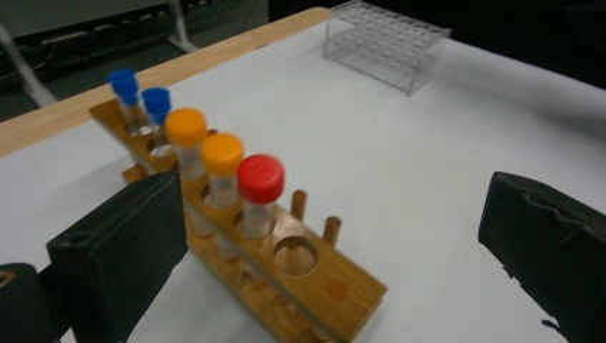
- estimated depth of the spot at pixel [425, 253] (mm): 260
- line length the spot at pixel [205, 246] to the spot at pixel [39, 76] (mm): 1789
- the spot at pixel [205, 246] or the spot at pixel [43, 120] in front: spot at pixel [205, 246]
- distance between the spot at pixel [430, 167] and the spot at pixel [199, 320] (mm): 266
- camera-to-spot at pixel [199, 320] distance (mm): 211
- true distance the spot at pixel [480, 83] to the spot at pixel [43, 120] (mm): 606
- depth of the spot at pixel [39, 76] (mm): 1473
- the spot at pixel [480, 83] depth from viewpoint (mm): 475
